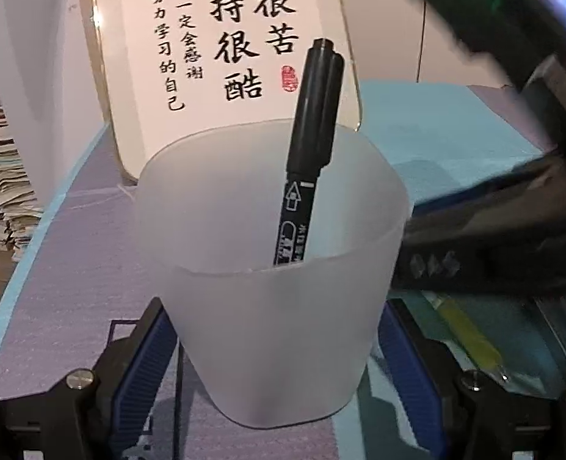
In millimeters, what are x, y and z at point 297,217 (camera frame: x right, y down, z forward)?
(4, -4, 112)

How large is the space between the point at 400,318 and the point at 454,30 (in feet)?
0.274

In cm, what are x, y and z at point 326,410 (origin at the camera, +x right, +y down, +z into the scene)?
(1.6, 6.8, 13.0)

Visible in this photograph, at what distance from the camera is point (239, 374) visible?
0.099 meters

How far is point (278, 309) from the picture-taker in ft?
0.253

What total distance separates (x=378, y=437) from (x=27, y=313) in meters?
0.187

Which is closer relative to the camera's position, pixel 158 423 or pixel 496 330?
pixel 158 423

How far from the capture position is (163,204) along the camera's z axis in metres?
0.108

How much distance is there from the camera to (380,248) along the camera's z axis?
76 millimetres

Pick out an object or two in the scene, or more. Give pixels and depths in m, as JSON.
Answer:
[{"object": "black marker", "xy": [308, 152], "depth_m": 0.104}]

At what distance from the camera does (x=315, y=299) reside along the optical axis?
3.06 inches

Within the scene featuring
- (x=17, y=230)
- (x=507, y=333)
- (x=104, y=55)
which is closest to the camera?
(x=507, y=333)

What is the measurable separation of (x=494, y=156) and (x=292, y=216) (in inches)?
10.23

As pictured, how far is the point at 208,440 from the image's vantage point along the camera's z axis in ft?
0.425

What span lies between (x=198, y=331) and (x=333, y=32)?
10.35 inches

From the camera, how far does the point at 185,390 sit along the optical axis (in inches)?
5.78

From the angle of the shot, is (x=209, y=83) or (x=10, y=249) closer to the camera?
(x=209, y=83)

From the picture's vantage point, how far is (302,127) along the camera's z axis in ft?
0.339
